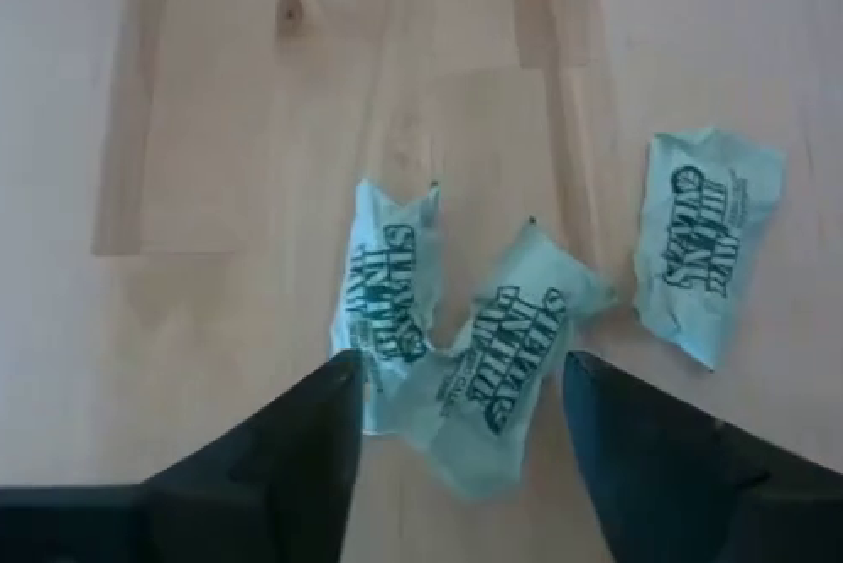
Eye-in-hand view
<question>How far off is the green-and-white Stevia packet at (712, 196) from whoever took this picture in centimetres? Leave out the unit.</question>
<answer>12.6</answer>
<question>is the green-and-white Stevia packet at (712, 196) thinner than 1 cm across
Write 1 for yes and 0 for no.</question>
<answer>0</answer>
